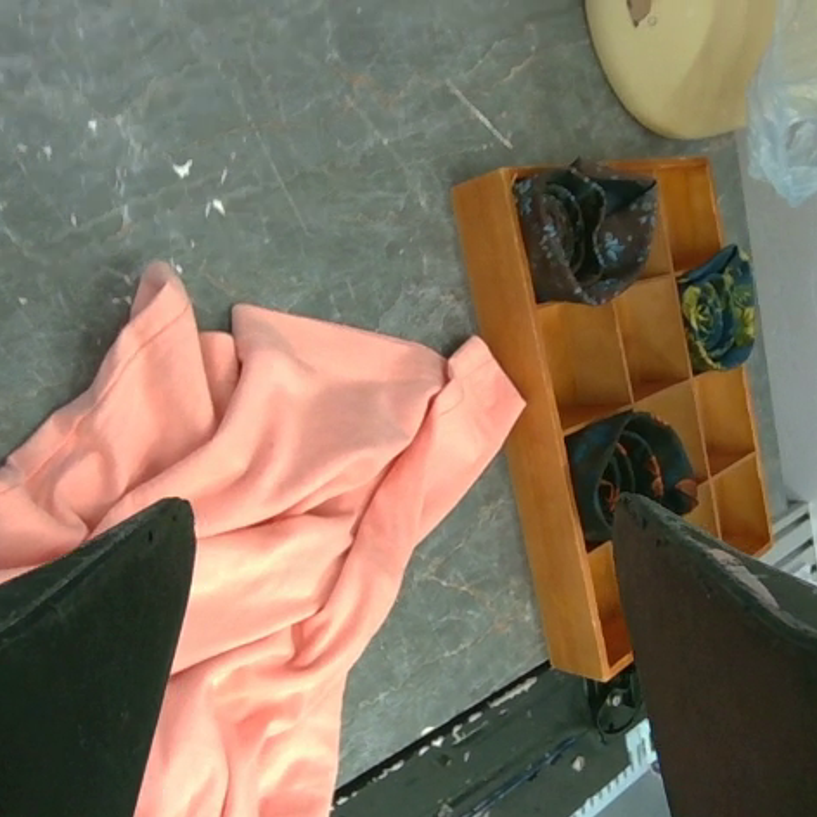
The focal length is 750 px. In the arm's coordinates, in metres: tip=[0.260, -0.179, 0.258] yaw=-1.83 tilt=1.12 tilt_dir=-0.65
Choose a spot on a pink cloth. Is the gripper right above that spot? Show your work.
Pink cloth: pixel (324, 433)
Going straight down, the gripper lands at: (82, 505)
Error right in the image: about 0.120 m
Error up in the image: about 0.037 m
Image right, in the arm's axes = (cos(yaw), sin(yaw)) = (cos(-1.83), sin(-1.83)) = (-0.256, -0.967)
Image up, in the arm's axes = (-sin(yaw), cos(yaw)) = (0.967, -0.256)
Move = error right * image right + error up * image up = 0.120 * (-0.256, -0.967) + 0.037 * (0.967, -0.256) = (0.005, -0.126) m
Goal = tip + move = (0.260, -0.179) + (0.005, -0.126) = (0.265, -0.305) m
Length of the move = sqrt(0.005^2 + (-0.126)^2) = 0.126 m
Lined up (within 0.02 m)? 0.126 >= 0.02, so no
